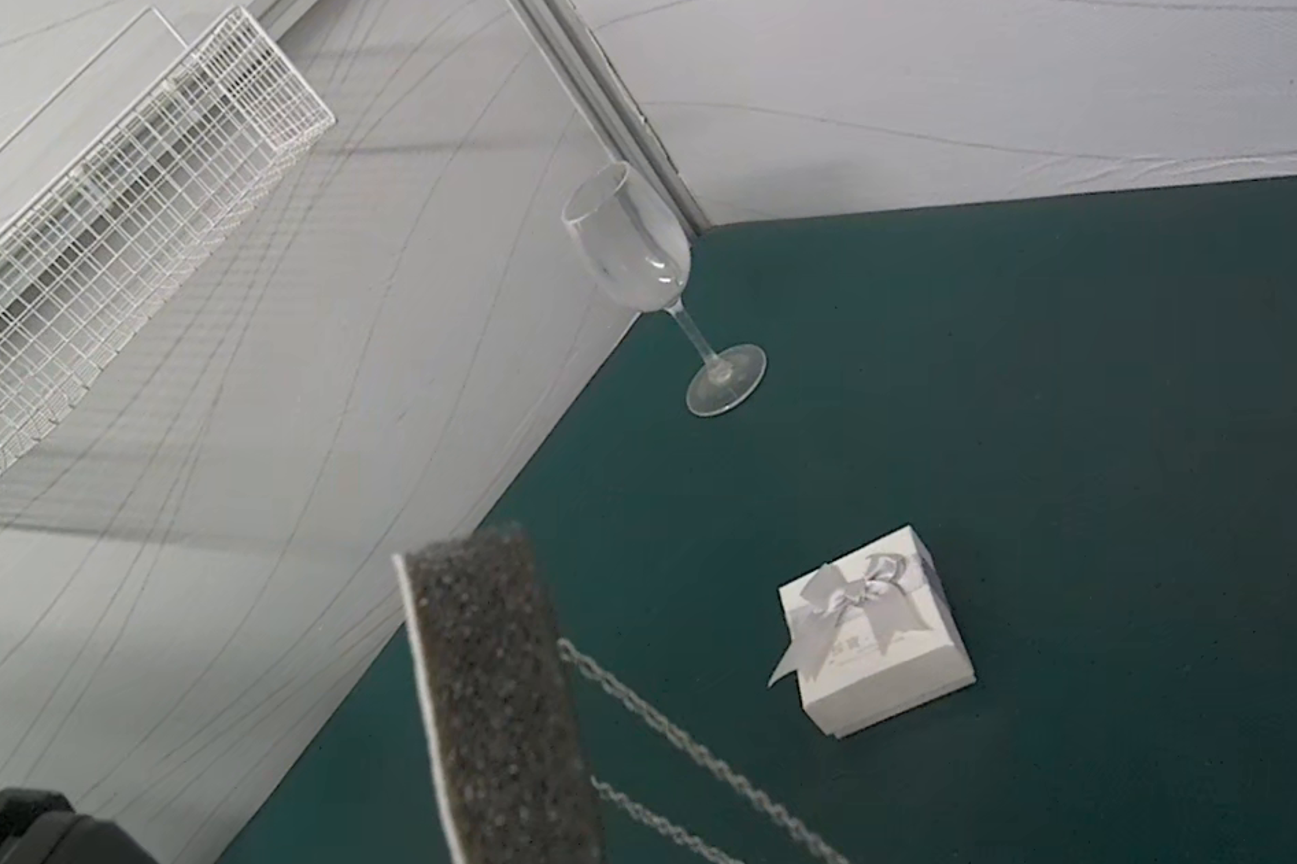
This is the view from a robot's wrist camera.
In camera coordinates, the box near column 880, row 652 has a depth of 0.437 m.
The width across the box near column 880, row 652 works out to 0.084 m.
